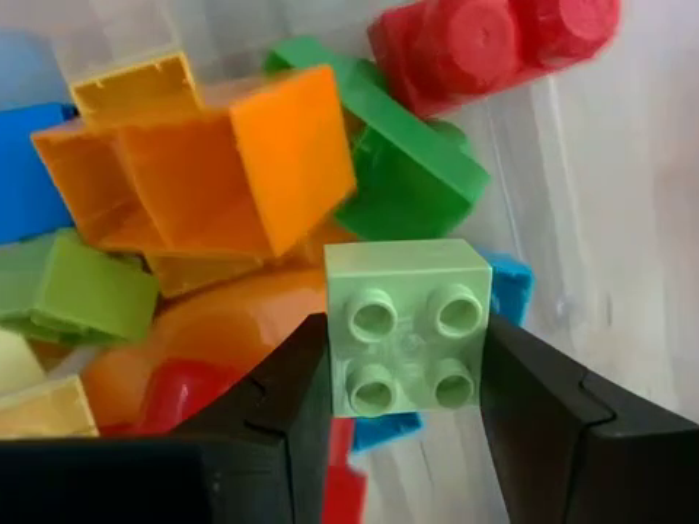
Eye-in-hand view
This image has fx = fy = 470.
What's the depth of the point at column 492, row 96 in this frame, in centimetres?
About 16.5 cm
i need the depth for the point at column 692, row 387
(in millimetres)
About 212 mm
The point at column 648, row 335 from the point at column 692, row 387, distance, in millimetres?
About 40 mm
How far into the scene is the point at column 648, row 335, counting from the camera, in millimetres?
About 201 mm
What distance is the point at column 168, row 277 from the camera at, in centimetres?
About 14.2 cm
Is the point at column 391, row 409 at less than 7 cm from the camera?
No
